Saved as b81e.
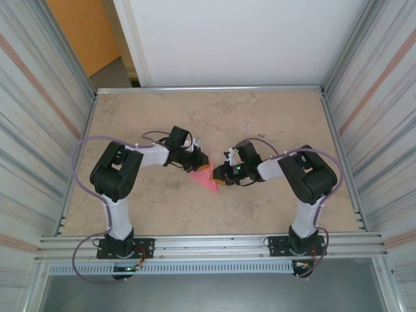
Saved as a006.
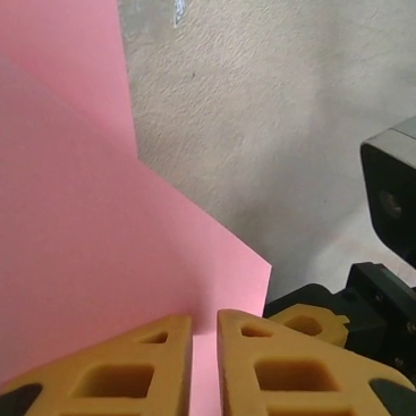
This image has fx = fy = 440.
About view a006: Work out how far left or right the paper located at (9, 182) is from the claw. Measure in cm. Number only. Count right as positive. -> -2.8
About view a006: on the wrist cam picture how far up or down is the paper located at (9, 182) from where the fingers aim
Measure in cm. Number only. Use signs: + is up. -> 4.2
